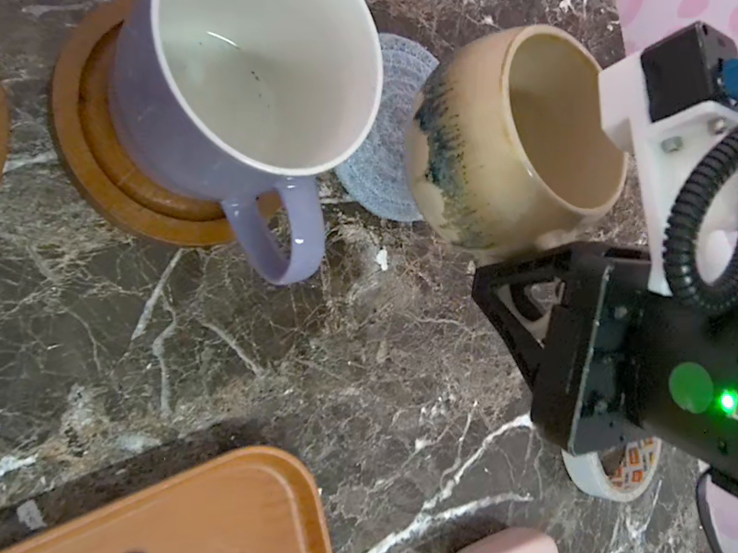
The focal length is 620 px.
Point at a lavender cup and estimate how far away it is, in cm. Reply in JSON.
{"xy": [248, 70], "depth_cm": 29.6}
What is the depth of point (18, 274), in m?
0.240
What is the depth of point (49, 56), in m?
0.255
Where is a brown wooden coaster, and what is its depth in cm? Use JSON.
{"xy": [106, 184], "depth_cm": 25.3}
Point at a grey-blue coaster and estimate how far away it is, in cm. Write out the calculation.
Pixel: (374, 180)
Edge pixels: (376, 215), (395, 34)
Size in the image = sqrt((395 - 376)^2 + (215 - 34)^2) = 182 px
True size ≈ 10.3 cm
Distance = focal length * true size / size in the image = 620 * 10.3 / 182 = 35.1 cm
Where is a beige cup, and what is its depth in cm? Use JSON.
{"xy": [507, 145], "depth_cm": 25.5}
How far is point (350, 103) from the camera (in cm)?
25.1
